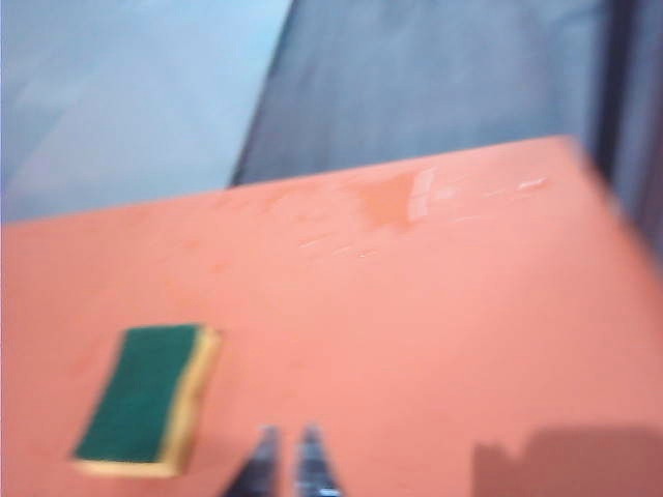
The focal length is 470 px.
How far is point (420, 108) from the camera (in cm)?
181.0
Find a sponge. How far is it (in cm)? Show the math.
Location: (137, 435)
Edges: (124, 476), (166, 326)
Span in the image = sqrt((166 - 124)^2 + (476 - 326)^2) = 156 px
Real span: about 10.7 cm
Depth = focal length * real span / span in the image = 470 * 10.7 / 156 = 32.2 cm
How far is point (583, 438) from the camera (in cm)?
26.9
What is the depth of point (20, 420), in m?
0.39
